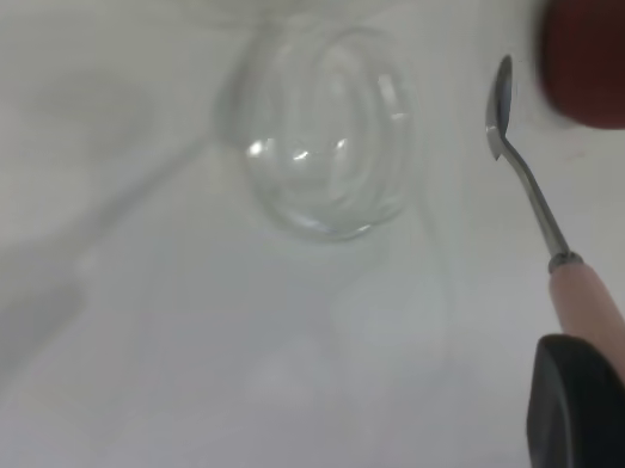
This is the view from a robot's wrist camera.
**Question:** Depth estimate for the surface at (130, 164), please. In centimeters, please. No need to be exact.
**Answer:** 23 cm.

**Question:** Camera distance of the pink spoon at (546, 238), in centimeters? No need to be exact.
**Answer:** 43 cm.

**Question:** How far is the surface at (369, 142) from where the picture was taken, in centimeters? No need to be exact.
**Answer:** 31 cm.

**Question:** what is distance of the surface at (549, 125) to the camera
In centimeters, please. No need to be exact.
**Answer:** 42 cm.

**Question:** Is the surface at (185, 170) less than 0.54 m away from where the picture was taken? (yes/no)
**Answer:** Yes.

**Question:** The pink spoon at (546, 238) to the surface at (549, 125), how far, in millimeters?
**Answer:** 67 mm.

